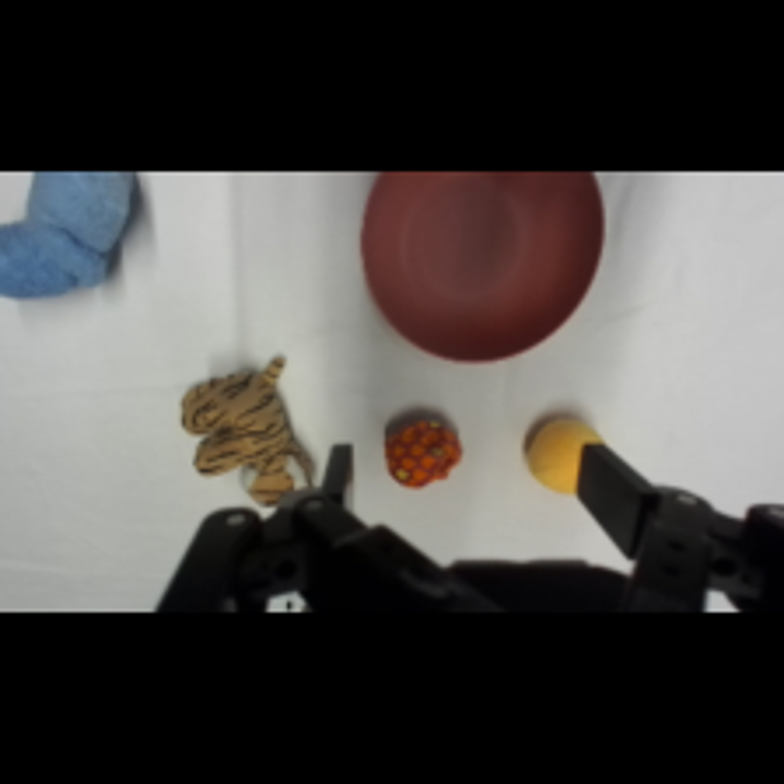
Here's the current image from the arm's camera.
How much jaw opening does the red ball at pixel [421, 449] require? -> 6.6 cm
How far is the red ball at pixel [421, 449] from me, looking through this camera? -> 37.6 cm
